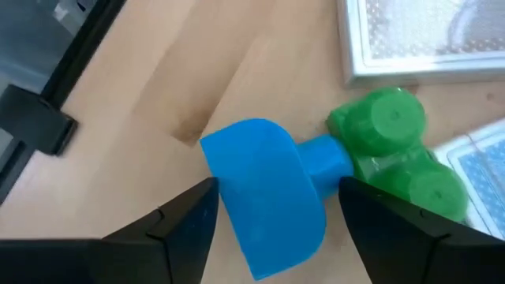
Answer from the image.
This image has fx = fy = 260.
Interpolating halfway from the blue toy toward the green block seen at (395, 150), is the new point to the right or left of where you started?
Right
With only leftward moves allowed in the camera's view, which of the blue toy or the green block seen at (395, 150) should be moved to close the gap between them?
The green block
